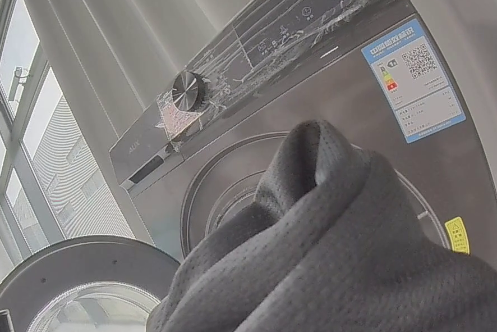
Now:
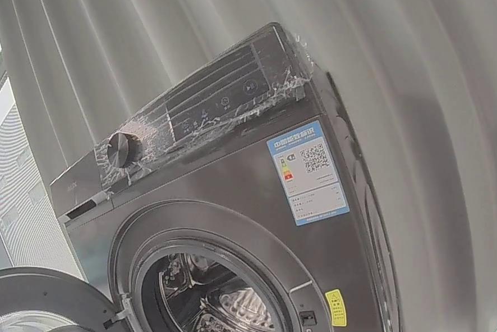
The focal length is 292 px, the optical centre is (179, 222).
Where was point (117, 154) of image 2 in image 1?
[184, 96]
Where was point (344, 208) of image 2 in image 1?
[459, 116]
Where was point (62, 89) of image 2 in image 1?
[107, 66]
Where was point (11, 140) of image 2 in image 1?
[62, 135]
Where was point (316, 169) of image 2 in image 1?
[422, 74]
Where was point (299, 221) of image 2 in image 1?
[409, 138]
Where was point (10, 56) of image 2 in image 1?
[49, 45]
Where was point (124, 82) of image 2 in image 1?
[172, 47]
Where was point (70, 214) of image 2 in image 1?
[133, 178]
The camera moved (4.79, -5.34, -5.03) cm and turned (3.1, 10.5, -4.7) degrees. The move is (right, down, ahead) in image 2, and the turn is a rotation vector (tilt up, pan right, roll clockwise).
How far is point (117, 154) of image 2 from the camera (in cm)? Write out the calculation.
Same point in image 1: (184, 96)
Lens distortion: too large to triangulate
Depth by eye: about 46.3 cm
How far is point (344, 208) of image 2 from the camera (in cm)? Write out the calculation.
Same point in image 1: (459, 116)
Lens distortion: too large to triangulate
Depth by eye: about 30.4 cm
